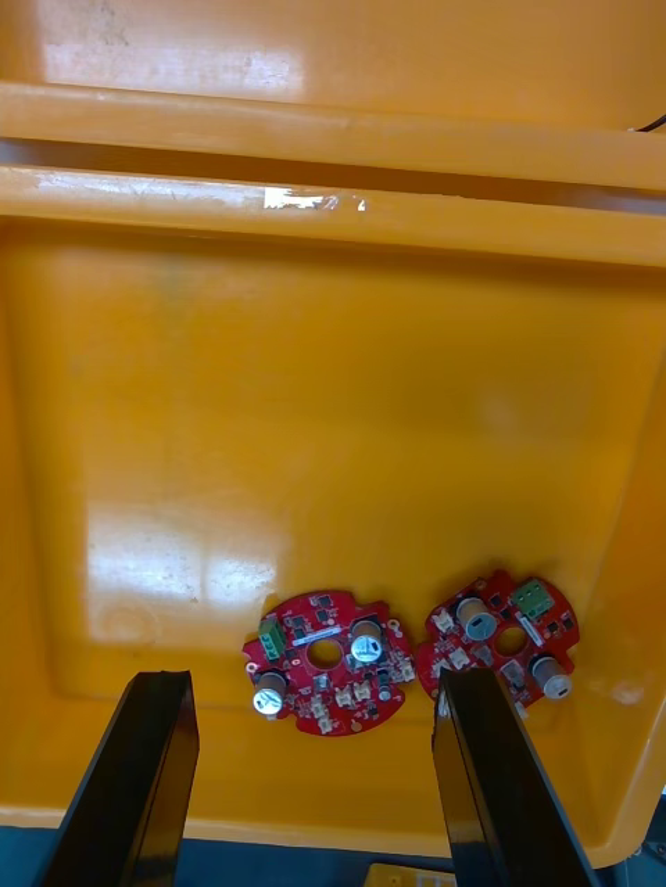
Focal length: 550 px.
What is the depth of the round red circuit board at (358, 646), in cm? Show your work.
Physical span ≈ 7.7 cm
Opposite edges: (284, 690), (399, 623)
Span in the image = √((399 − 284)² + (690 − 623)²) = 133 px
Distance from the camera = focal length × physical span ÷ span in the image = 550 × 7.7 ÷ 133 = 31.8 cm
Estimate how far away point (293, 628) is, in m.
0.297
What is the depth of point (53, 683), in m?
0.320
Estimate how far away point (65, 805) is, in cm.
27.6
